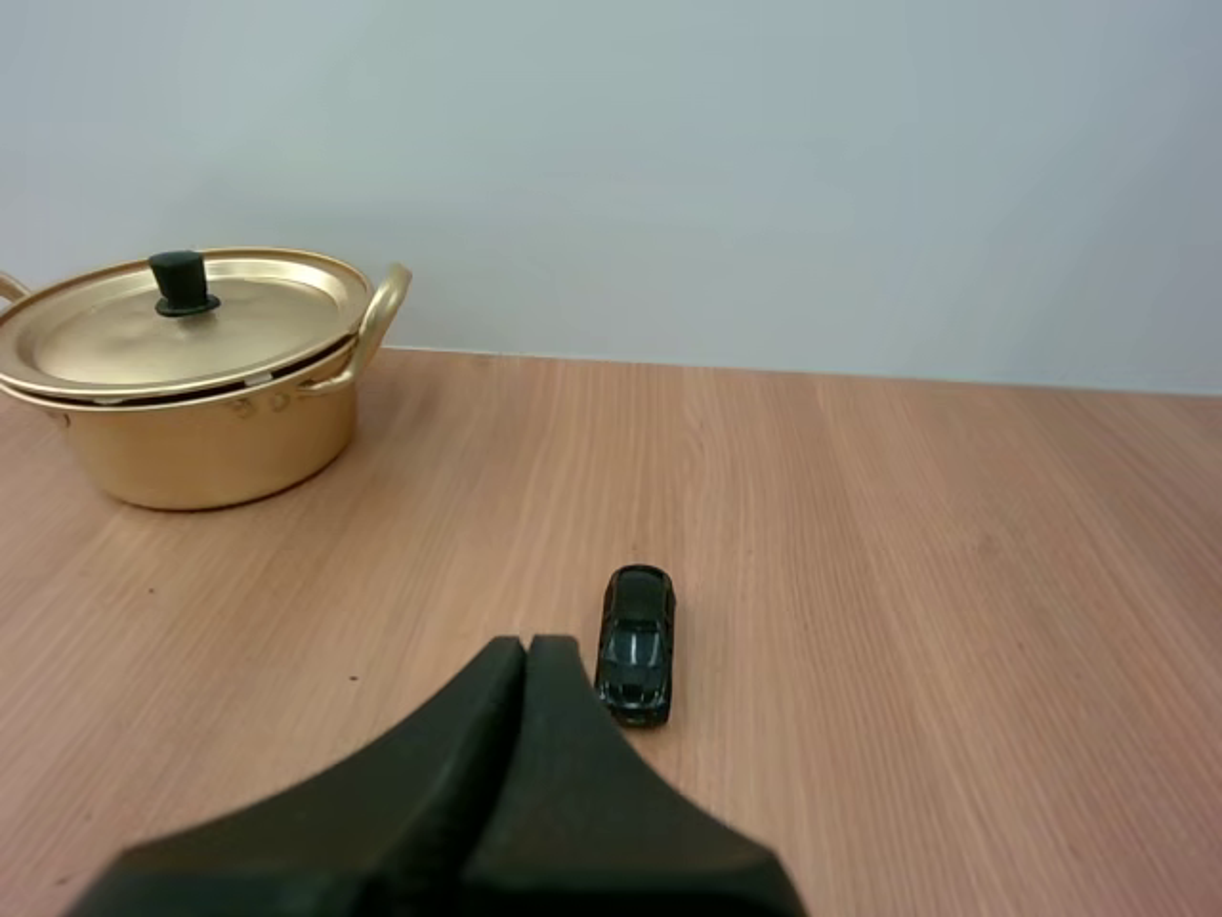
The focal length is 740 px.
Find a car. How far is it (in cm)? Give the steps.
Location: (634, 644)
Edge pixels: (600, 645), (672, 648)
Size in pixels = √((672 - 600)² + (648 - 645)²) = 72 px
Physical size ≈ 2.6 cm
Distance from the camera = focal length × physical size / size in pixels = 740 × 2.6 / 72 = 26.7 cm
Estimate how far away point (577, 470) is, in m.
0.38
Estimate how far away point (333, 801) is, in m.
0.06
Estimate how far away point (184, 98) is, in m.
0.41
